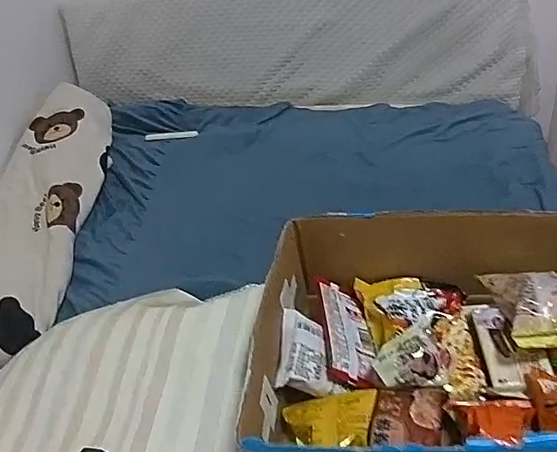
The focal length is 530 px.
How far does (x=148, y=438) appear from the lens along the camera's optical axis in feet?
1.578

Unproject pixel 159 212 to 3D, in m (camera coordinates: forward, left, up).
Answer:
(1.598, 0.361, 0.046)

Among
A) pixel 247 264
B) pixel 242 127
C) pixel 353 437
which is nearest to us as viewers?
pixel 353 437

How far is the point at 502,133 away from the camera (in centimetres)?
174.8

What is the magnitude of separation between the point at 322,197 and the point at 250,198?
216 mm

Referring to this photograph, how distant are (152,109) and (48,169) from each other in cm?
54.6

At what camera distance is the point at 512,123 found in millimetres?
1801

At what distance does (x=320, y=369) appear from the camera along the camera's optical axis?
1.593ft

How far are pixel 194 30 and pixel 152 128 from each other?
0.397 m

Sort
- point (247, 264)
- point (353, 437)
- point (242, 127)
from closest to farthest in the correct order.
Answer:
point (353, 437) → point (247, 264) → point (242, 127)

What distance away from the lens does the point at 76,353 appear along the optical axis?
58.2cm

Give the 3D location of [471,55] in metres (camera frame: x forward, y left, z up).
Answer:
(1.888, -0.719, 0.680)

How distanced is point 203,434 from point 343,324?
0.179 metres

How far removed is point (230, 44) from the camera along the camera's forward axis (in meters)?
1.914

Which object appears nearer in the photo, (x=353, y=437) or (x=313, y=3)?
(x=353, y=437)

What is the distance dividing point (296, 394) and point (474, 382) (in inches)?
6.85

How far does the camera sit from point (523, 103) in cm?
196.3

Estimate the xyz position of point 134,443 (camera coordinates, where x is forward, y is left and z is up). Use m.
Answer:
(0.478, 0.146, -0.207)

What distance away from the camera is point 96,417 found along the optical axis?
509 mm

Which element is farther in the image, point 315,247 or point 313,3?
point 313,3

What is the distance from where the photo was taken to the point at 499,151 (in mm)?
1670

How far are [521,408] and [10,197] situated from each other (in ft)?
4.871

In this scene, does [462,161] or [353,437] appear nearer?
[353,437]
